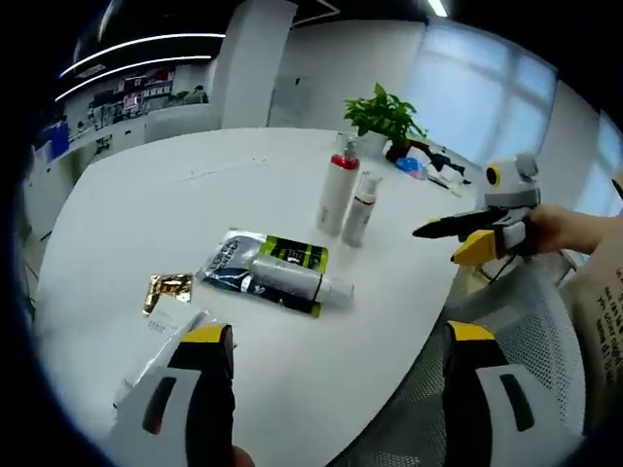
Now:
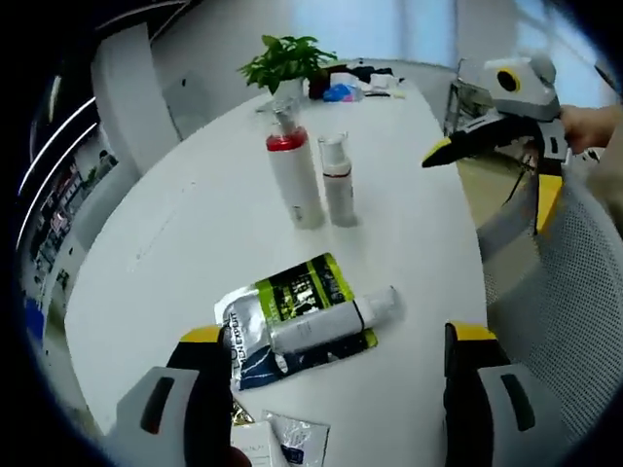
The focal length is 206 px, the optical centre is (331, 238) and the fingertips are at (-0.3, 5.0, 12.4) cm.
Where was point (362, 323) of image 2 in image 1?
[317, 288]
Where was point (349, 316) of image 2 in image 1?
[312, 278]
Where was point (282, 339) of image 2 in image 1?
[260, 264]
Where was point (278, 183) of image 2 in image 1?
[323, 187]
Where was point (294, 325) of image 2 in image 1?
[274, 261]
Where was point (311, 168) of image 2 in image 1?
[350, 190]
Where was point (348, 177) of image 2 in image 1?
[370, 207]
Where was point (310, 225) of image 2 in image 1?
[327, 230]
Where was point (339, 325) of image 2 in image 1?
[302, 279]
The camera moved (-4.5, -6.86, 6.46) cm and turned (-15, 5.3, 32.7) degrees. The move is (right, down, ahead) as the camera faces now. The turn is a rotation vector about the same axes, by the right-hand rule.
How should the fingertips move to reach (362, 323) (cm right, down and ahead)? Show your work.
Match in image 1: (317, 288)
Lens distortion: small
Corrected for the turn = (317, 288) rotated by (15, -5.3, -32.7) degrees = (313, 241)
Disparity in y = 241 - 323 = -82 px
Pixels from centre = 241 - 238 = 3 px
Depth = (focal length * move down - pixels from centre * move ahead) / disparity = (206 * (-6.86) - 3 * 6.46) / (-82) = (-1413.16 - 19.38) / (-82) = -1432.54 / (-82) = 17.5 cm
Right of the camera ≈ 2.8 cm
Down from the camera ≈ 7.6 cm
From the fingertips = (right, down, depth) - fingertips = (2.8, 7.6, 17.5) - (-0.3, 5.0, 12.4) = (3.1, 2.6, 5.1) cm
Is that point where the fingertips would close? no
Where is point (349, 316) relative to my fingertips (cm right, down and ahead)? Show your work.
Match in image 1: (312, 278)
Lens distortion: small
Corrected for the turn = (312, 278) rotated by (15, -5.3, -32.7) degrees = (304, 236)
Disparity in y = 236 - 316 = -80 px
Pixels from centre = 236 - 238 = -2 px
Depth = (focal length * move down - pixels from centre * move ahead) / disparity = (206 * (-6.86) - (-2) * 6.46) / (-80) = (-1413.16 - (-12.92)) / (-80) = -1400.24 / (-80) = 17.5 cm
Right of the camera ≈ 1.6 cm
Down from the camera ≈ 6.9 cm
From the fingertips = (right, down, depth) - fingertips = (1.6, 6.9, 17.5) - (-0.3, 5.0, 12.4) = (1.9, 1.9, 5.1) cm
Is that point where the fingertips would close? no
